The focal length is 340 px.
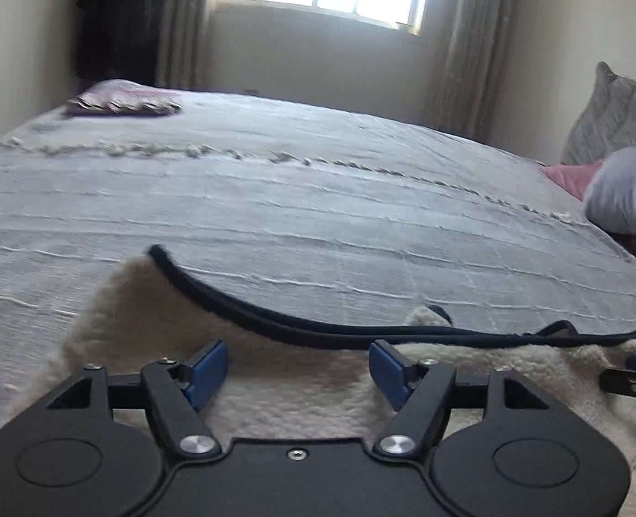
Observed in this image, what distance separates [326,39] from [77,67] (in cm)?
145.1

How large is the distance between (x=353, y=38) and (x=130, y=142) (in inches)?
69.77

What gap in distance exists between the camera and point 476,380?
9.3cm

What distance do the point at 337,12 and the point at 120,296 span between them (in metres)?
2.159

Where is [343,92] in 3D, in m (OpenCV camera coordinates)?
(0.171, -1.022, 1.917)

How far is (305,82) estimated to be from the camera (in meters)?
1.868

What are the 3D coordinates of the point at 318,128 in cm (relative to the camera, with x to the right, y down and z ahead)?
(0.3, -30.6, 75.8)

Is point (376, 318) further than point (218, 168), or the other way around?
point (218, 168)

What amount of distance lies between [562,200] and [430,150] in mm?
430

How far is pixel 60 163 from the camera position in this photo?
386 mm

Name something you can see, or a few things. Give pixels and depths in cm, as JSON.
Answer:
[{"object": "cream fleece garment", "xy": [313, 382], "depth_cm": 15.9}, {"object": "grey bedspread", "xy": [257, 212], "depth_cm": 34.8}]

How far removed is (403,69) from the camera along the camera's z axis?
72.91 inches

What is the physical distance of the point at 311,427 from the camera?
14.0 centimetres

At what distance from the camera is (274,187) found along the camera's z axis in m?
0.412

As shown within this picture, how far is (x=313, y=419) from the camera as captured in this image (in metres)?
0.144

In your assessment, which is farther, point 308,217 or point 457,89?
point 457,89

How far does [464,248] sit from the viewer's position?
14.89 inches
